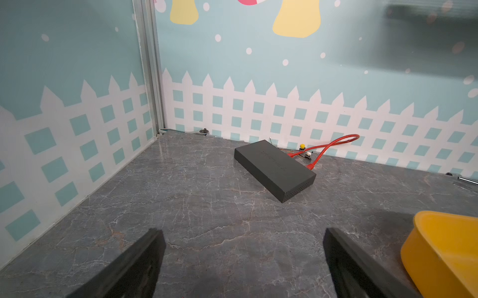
[request] How much do the fingers need to go left or right to get in line with the black box at (279, 172)? Answer in a sentence.
[reply] For the fingers to line up with the black box at (279, 172), the hand should shift 3.1 inches right.
[request] How far ahead of your fingertips is the black box at (279, 172), counting only the way the gripper faces? Answer in a sentence.
[reply] Looking down the gripper's axis, the fingertips are behind the black box at (279, 172) by 8.4 inches.
